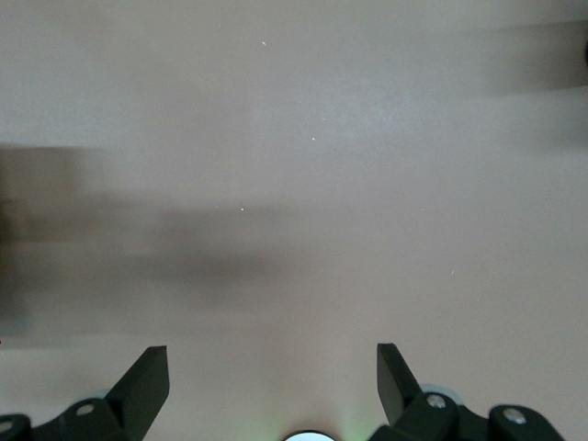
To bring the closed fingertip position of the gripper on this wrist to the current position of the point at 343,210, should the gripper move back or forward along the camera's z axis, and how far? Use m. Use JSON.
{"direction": "forward", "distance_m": 0.459}

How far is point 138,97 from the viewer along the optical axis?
0.597 m

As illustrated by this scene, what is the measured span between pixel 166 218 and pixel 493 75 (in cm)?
60.1

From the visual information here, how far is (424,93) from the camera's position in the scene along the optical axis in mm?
580

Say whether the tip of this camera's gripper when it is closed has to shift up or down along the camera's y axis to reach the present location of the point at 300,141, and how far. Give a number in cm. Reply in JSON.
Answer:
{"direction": "up", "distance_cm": 19.5}

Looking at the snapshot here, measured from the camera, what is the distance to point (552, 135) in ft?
1.914

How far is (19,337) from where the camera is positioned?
27.34 inches

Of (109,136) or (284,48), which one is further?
(109,136)

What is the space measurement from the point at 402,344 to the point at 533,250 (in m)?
0.287

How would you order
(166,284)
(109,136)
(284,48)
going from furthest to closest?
1. (166,284)
2. (109,136)
3. (284,48)

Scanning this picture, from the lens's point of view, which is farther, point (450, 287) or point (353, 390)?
point (353, 390)

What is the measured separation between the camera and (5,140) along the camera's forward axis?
61.8 centimetres

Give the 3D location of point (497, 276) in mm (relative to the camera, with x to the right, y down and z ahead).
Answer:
(363, 98, 636)

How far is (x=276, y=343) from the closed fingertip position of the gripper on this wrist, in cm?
54.2

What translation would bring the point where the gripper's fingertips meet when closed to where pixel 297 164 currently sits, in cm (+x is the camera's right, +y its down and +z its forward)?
(1.2, -15.8, 44.7)

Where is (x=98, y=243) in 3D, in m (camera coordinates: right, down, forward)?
(-0.363, 0.039, 0.650)

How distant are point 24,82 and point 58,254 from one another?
0.303m

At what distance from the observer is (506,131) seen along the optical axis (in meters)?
0.586

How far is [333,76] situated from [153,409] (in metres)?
0.556

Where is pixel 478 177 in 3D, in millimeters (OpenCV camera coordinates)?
(310, -75, 603)

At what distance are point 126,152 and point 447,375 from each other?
72.3 centimetres

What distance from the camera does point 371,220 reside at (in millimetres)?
624

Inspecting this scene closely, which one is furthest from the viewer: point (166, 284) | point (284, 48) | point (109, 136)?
point (166, 284)

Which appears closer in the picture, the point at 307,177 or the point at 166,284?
the point at 307,177

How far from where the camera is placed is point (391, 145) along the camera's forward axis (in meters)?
0.599

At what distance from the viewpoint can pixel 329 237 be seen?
0.633m

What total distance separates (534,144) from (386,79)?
27.1 centimetres
